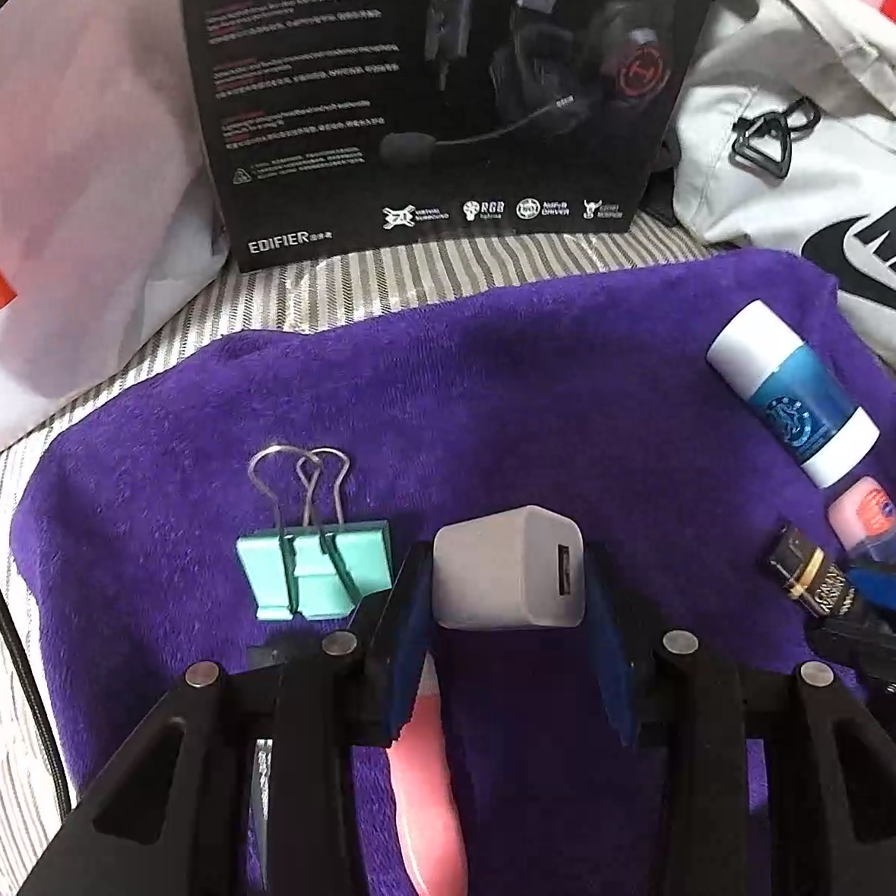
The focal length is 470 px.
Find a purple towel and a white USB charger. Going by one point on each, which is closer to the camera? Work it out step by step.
Purple towel: pixel (516, 395), depth ≈ 16.4 cm
White USB charger: pixel (508, 566), depth ≈ 9.8 cm
Depths: 9.8 < 16.4
Answer: white USB charger
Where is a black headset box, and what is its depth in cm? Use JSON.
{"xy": [432, 68], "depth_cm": 13.5}
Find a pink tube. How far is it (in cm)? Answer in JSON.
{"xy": [429, 790], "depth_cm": 9.0}
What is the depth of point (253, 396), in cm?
12.5
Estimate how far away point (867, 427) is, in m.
0.140
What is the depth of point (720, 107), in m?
0.180
